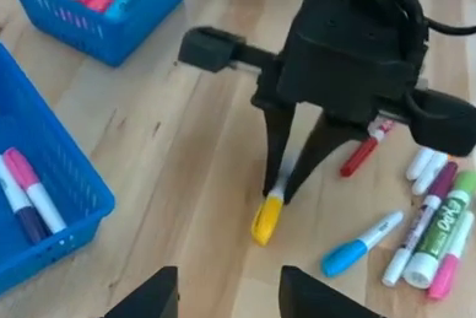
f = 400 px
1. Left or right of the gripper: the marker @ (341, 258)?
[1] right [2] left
1
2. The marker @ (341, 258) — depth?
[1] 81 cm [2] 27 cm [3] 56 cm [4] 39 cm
2
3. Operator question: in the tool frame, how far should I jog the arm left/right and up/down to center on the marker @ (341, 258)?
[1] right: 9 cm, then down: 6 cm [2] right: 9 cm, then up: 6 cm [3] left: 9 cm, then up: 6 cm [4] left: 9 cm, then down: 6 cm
1
